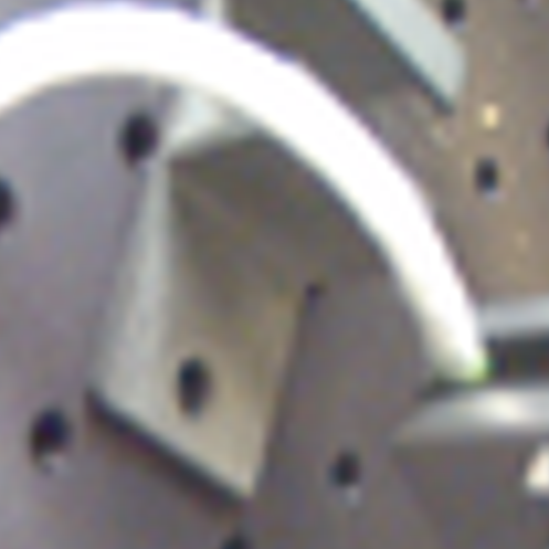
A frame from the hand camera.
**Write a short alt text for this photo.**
A blurry close-up of a bright white curved strip in front of grey surfaces with dark round holes and an angled metal-looking piece.

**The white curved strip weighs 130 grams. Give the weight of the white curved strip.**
130 grams

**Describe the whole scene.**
A thick, bright white curved band arcs across the upper part of a blurry close-up. Behind it are greyish surfaces dotted with dark holes, along with an angled, bracket-like piece that has a hole in it. More pale, angular pieces appear toward the right side.

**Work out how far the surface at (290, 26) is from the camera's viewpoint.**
16.1 centimetres

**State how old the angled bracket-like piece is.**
Can't tell its age from the photo.

